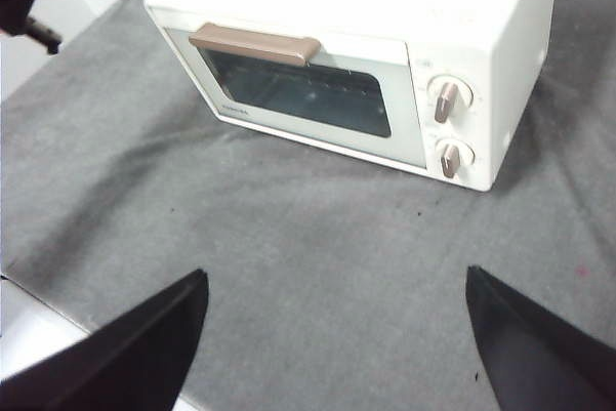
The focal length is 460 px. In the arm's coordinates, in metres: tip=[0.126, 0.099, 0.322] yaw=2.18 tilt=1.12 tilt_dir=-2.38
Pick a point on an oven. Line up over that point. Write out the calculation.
Oven: at (359, 9)
Where the gripper would land: below the image
Error right in the image ≈ -0.008 m
Error up in the image ≈ 0.290 m
Image right, in the arm's axes = (cos(yaw), sin(yaw)) = (cos(2.18), sin(2.18)) = (-0.572, 0.820)
Image up, in the arm's axes = (-sin(yaw), cos(yaw)) = (-0.820, -0.572)
Move = error right × image right + error up × image up = -0.008 × (-0.572, 0.820) + 0.290 × (-0.820, -0.572) = (-0.233, -0.172) m
Goal = tip + move = (0.126, 0.099) + (-0.233, -0.172) = (-0.107, -0.073) m
Distance to move = √((-0.233)² + (-0.172)²) = 0.290 m
Lined up already (within 0.02 m)? 0.290 ≥ 0.02, so no
